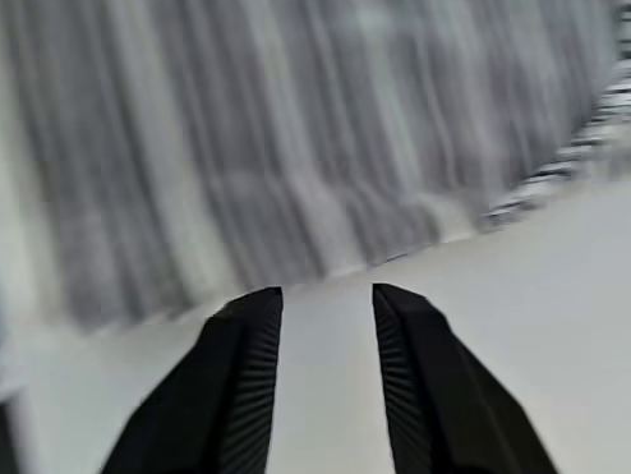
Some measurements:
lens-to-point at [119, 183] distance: 153 millimeters
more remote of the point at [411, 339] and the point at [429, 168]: the point at [429, 168]
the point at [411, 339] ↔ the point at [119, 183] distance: 130 millimeters
